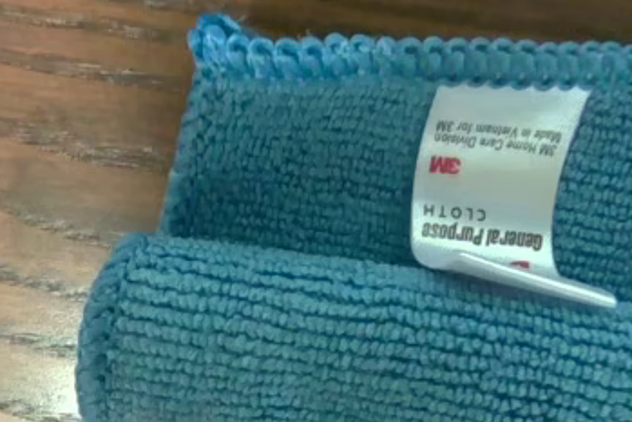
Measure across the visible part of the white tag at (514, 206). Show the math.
Actual span ~ 2.6 cm
Endpoints: (512, 286), (518, 90)
Span in the image = sqrt((518 - 512)**2 + (286 - 90)**2) = 196 px
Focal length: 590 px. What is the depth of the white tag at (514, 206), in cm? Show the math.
Distance from the camera = focal length * actual span / span in the image = 590 * 2.6 / 196 = 7.8 cm
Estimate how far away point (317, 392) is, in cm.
8.0
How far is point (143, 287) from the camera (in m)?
0.081
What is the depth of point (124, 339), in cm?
8.2
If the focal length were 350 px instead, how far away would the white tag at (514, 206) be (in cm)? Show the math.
Distance from the camera = focal length * actual span / span in the image = 350 * 2.6 / 196 = 4.6 cm
